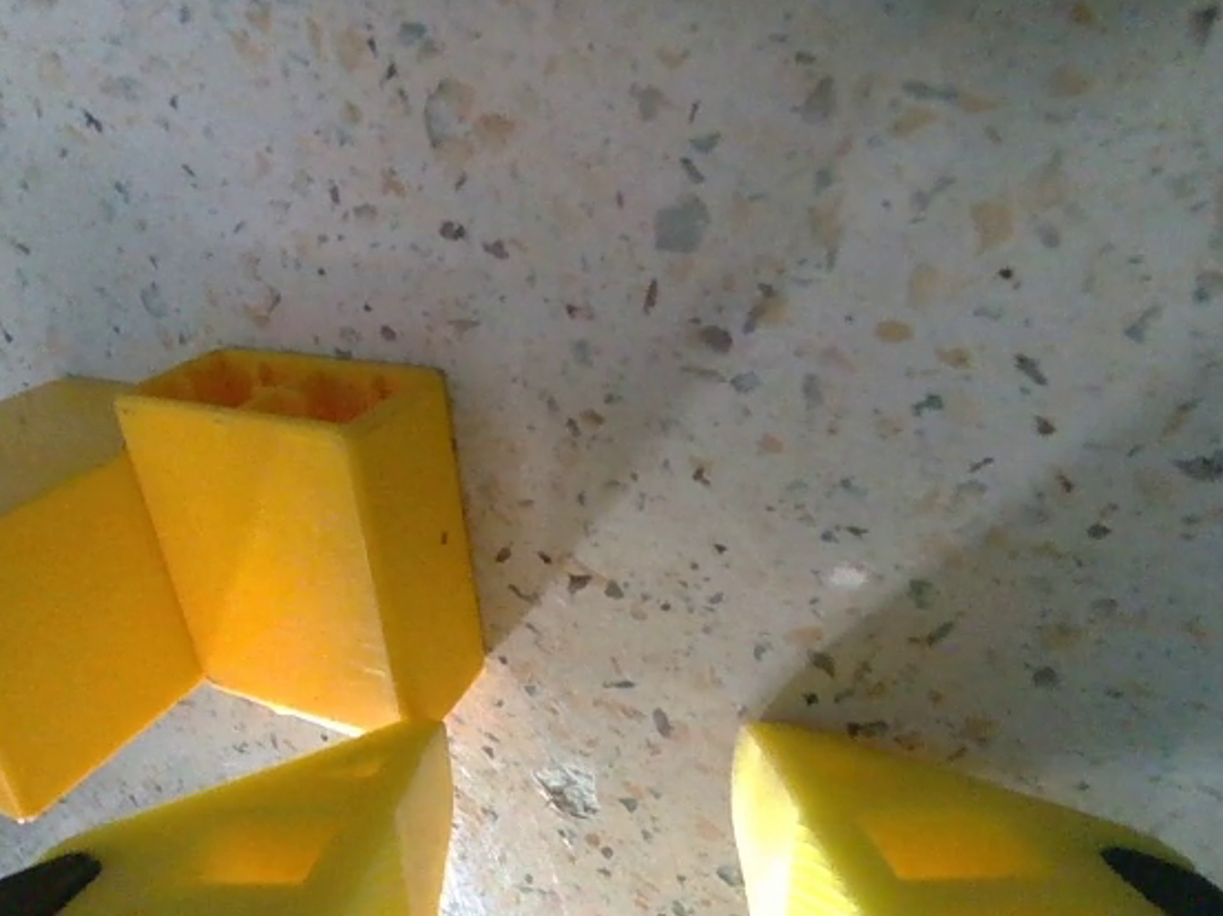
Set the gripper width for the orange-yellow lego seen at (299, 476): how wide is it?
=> around 3.4 cm
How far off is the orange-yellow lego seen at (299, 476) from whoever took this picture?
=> around 8.2 cm
